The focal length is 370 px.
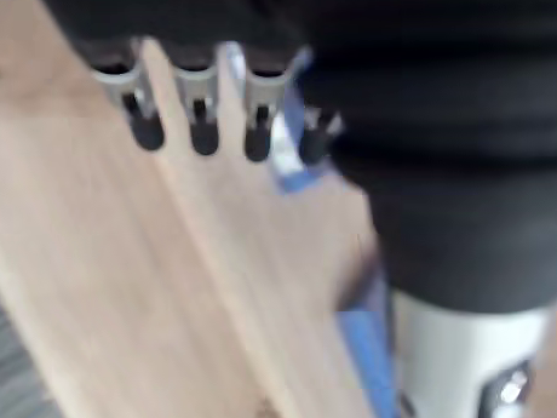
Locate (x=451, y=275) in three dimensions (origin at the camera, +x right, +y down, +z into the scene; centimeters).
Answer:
(2.3, 0.9, 5.0)

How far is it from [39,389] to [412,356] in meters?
0.670

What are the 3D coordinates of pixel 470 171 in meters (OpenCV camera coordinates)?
(0.022, -0.004, 0.044)

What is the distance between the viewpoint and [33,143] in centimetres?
56.9

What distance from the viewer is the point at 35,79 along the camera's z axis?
48.6 centimetres

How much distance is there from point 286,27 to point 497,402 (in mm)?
64

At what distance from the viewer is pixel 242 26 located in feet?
0.213

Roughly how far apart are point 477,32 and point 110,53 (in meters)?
0.083

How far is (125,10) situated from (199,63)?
75 millimetres

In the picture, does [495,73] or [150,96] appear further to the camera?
[150,96]

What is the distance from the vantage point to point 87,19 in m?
0.066

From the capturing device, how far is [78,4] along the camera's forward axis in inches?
2.44

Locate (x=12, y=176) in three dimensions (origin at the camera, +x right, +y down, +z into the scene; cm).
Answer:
(-40.4, -5.0, 53.5)

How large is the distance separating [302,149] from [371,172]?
0.286ft

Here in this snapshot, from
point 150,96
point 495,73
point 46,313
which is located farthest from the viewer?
point 46,313

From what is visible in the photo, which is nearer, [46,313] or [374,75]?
[374,75]

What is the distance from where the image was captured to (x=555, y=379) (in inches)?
21.75

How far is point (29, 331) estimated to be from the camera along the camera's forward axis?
1.713ft

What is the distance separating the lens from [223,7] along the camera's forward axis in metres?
0.059

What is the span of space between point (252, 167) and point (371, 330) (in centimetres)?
21.5

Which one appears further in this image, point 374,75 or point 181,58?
point 181,58

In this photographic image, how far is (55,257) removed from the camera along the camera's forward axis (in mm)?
554

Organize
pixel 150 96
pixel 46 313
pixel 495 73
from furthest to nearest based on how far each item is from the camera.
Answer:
pixel 46 313 > pixel 150 96 > pixel 495 73
